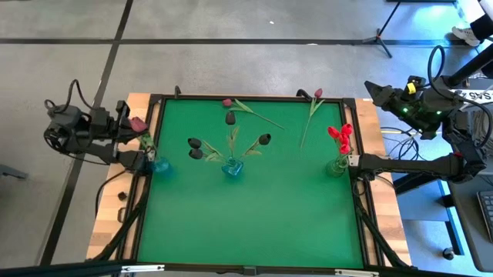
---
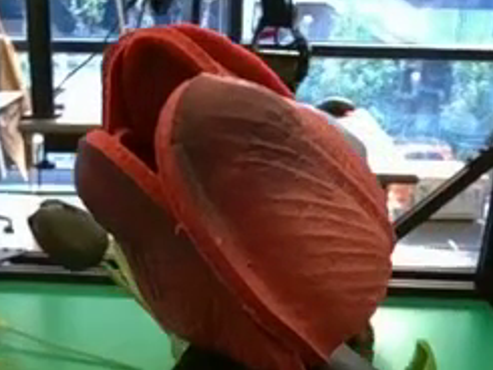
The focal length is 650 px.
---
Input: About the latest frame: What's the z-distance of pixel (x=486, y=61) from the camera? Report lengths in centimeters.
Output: 364 cm
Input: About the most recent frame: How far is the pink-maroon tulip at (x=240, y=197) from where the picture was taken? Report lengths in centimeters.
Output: 8 cm
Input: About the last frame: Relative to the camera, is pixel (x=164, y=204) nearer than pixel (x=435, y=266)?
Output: Yes
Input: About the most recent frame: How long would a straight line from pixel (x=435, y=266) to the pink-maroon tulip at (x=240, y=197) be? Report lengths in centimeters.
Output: 98 cm
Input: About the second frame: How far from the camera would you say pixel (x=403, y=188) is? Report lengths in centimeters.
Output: 130 cm
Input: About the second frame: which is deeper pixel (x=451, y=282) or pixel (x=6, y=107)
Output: Pixel (x=6, y=107)
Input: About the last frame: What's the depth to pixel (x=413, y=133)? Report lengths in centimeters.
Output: 377 cm
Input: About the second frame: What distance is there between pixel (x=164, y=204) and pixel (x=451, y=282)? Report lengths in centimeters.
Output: 94 cm
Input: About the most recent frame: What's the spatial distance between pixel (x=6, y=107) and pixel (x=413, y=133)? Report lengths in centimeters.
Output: 229 cm
